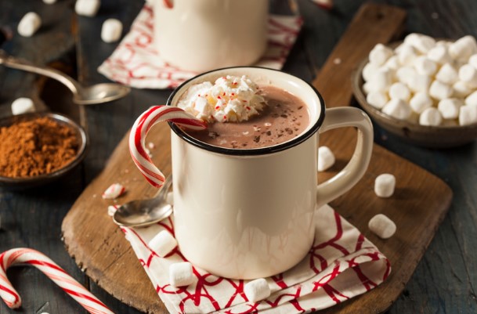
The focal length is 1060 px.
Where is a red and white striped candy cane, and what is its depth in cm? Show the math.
Pixel: (145, 128)
Opposite edges: (137, 167), (176, 107)
Apparent span = √((176 - 137)² + (167 - 107)²) = 72 px
Physical span ≈ 3.6 cm
Depth = focal length · physical span / apparent span = 1060 · 3.6 / 72 = 53.0 cm
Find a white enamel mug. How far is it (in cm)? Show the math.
Pixel: (258, 187)
Opposite edges: (189, 260), (340, 107)
Apparent span = √((340 - 189)² + (260 - 107)²) = 215 px
Physical span ≈ 11.4 cm
Depth = focal length · physical span / apparent span = 1060 · 11.4 / 215 = 56.2 cm
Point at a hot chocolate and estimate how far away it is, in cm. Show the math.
Pixel: (262, 124)
Opposite edges: (192, 136), (306, 108)
Apparent span = √((306 - 192)² + (136 - 108)²) = 117 px
Physical span ≈ 6.2 cm
Depth = focal length · physical span / apparent span = 1060 · 6.2 / 117 = 56.2 cm
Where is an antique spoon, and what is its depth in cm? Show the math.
Pixel: (145, 209)
Opposite edges: (117, 223), (171, 183)
Apparent span = √((171 - 117)² + (223 - 183)²) = 67 px
Physical span ≈ 4.0 cm
Depth = focal length · physical span / apparent span = 1060 · 4.0 / 67 = 63.3 cm
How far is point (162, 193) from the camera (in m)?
0.638
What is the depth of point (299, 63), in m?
0.804
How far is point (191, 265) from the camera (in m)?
0.589
